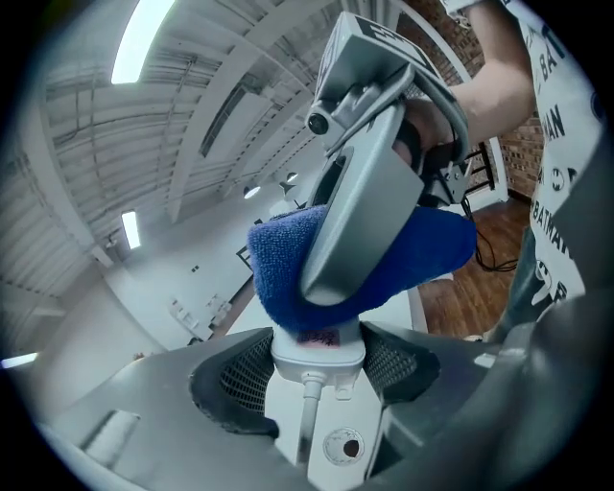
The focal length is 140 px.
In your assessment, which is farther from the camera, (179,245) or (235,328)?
(179,245)

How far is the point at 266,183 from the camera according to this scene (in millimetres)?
4970

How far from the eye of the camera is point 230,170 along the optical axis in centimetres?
340.4

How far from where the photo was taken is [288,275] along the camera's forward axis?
74mm

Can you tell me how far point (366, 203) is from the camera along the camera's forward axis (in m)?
0.061

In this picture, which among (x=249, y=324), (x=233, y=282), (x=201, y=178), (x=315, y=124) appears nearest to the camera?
(x=315, y=124)

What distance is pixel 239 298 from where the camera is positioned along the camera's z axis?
3454mm

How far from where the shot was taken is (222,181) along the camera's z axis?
360.3 cm

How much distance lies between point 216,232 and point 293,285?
4450mm

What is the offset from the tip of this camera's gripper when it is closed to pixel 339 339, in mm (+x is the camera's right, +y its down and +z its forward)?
(8, -3, -41)

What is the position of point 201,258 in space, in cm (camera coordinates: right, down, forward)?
(-276.5, 29.7, 319.5)

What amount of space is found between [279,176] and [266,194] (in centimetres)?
82.2

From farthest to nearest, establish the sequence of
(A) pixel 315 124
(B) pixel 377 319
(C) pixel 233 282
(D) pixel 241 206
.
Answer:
1. (D) pixel 241 206
2. (C) pixel 233 282
3. (B) pixel 377 319
4. (A) pixel 315 124

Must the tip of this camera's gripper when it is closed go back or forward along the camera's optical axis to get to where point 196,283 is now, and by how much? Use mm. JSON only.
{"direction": "forward", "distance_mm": 2801}

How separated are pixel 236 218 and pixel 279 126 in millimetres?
2894

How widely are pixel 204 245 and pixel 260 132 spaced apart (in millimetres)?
3144

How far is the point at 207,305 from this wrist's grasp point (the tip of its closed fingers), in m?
3.985

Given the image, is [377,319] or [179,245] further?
[179,245]

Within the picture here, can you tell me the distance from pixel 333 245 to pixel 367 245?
1.7cm

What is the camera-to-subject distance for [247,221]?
446.1 cm

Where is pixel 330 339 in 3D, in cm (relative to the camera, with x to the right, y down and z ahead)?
(1.1, 5.0, 7.0)

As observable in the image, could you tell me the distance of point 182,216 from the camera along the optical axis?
120.75 inches

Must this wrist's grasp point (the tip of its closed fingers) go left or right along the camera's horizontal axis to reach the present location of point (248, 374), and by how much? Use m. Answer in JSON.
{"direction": "left", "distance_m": 0.037}

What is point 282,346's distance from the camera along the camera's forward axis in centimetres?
6.8

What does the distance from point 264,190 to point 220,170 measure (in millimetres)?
1982

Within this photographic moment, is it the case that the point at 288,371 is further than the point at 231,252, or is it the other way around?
the point at 231,252

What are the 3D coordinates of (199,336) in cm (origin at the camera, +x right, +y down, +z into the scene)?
(-239.1, 192.8, 236.8)
